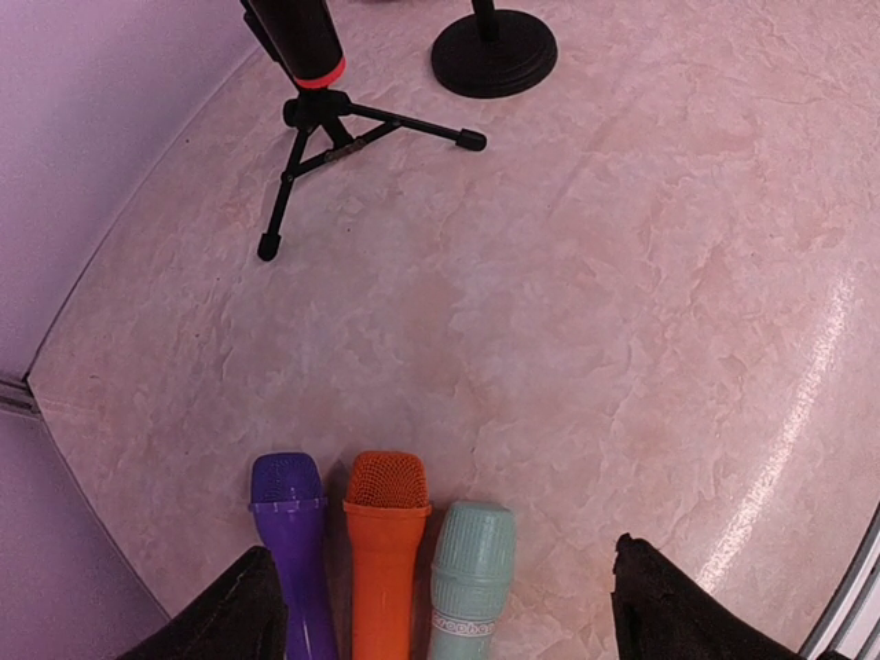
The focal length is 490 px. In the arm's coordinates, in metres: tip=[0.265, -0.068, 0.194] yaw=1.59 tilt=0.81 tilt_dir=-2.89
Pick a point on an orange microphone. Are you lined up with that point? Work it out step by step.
Orange microphone: pixel (387, 505)
Where the gripper would land if lowered straight down: (525, 517)
Gap right in the picture ~ -0.068 m
Gap up in the picture ~ 0.010 m
Picture right, in the arm's axes = (cos(yaw), sin(yaw)) = (cos(1.59), sin(1.59)) = (-0.019, 1.000)
Picture up, in the arm's axes = (-sin(yaw), cos(yaw)) = (-1.000, -0.019)
Move = gap right * picture right + gap up * picture up = -0.068 * (-0.019, 1.000) + 0.010 * (-1.000, -0.019) = (-0.009, -0.068) m
New position = tip + move = (0.265, -0.068) + (-0.009, -0.068) = (0.256, -0.136) m
Distance to move = sqrt((-0.009)**2 + (-0.068)**2) = 0.069 m
Lined up (within 0.02 m)? 0.069 >= 0.02, so no
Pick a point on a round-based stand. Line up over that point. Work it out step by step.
Round-based stand: pixel (492, 54)
Where the gripper would land if lowered straight down: (525, 517)
Gap right in the picture ~ 0.008 m, after correcting for the viewing angle (in raw pixels, the point is left of the landing spot)
Gap up in the picture ~ 0.348 m
Picture right, in the arm's axes = (cos(yaw), sin(yaw)) = (cos(1.59), sin(1.59)) = (-0.019, 1.000)
Picture up, in the arm's axes = (-sin(yaw), cos(yaw)) = (-1.000, -0.019)
Move = gap right * picture right + gap up * picture up = 0.008 * (-0.019, 1.000) + 0.348 * (-1.000, -0.019) = (-0.348, 0.001) m
New position = tip + move = (0.265, -0.068) + (-0.348, 0.001) = (-0.083, -0.067) m
Distance to move = sqrt((-0.348)**2 + 0.001**2) = 0.348 m
Already lined up (within 0.02 m)? 0.348 >= 0.02, so no
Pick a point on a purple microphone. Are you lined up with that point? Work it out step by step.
Purple microphone: pixel (289, 501)
Where the gripper would land if lowered straight down: (525, 517)
Gap right in the picture ~ -0.128 m
Gap up in the picture ~ 0.010 m
Picture right, in the arm's axes = (cos(yaw), sin(yaw)) = (cos(1.59), sin(1.59)) = (-0.019, 1.000)
Picture up, in the arm's axes = (-sin(yaw), cos(yaw)) = (-1.000, -0.019)
Move = gap right * picture right + gap up * picture up = -0.128 * (-0.019, 1.000) + 0.010 * (-1.000, -0.019) = (-0.008, -0.128) m
New position = tip + move = (0.265, -0.068) + (-0.008, -0.128) = (0.257, -0.196) m
Distance to move = sqrt((-0.008)**2 + (-0.128)**2) = 0.128 m
Lined up (within 0.02 m)? 0.128 >= 0.02, so no
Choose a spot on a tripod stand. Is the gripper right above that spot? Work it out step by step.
Tripod stand: pixel (319, 109)
Where the gripper would land if lowered straight down: (525, 517)
Gap right in the picture ~ -0.111 m
Gap up in the picture ~ 0.264 m
Picture right, in the arm's axes = (cos(yaw), sin(yaw)) = (cos(1.59), sin(1.59)) = (-0.019, 1.000)
Picture up, in the arm's axes = (-sin(yaw), cos(yaw)) = (-1.000, -0.019)
Move = gap right * picture right + gap up * picture up = -0.111 * (-0.019, 1.000) + 0.264 * (-1.000, -0.019) = (-0.262, -0.116) m
New position = tip + move = (0.265, -0.068) + (-0.262, -0.116) = (0.003, -0.184) m
Distance to move = sqrt((-0.262)**2 + (-0.116)**2) = 0.287 m
Lined up (within 0.02 m)? 0.287 >= 0.02, so no
